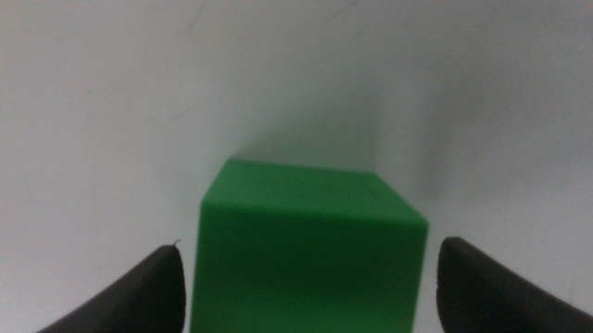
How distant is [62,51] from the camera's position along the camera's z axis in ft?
0.43

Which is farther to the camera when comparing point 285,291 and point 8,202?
point 8,202

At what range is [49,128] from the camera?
5.39 inches

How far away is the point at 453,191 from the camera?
146 mm

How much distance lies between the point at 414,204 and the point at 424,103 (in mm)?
35

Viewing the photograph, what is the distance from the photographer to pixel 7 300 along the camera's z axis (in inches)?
5.82

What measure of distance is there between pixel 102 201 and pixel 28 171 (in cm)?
2.5

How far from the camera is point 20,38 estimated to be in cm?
13.1

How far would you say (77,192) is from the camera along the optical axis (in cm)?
14.1

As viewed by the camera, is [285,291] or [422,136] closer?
[285,291]

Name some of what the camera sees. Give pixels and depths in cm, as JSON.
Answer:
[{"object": "green cube", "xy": [310, 250], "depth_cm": 10.0}]

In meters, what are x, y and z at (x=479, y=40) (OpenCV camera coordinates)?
(0.058, -0.042, 0.136)

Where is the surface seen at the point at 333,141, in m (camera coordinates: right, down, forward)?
(0.011, -0.009, 0.141)

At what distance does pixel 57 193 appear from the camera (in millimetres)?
141

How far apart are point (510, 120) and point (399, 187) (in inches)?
1.69

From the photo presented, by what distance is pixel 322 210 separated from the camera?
10.0 centimetres

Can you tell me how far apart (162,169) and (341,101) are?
6.4 cm

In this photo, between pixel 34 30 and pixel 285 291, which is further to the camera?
pixel 34 30
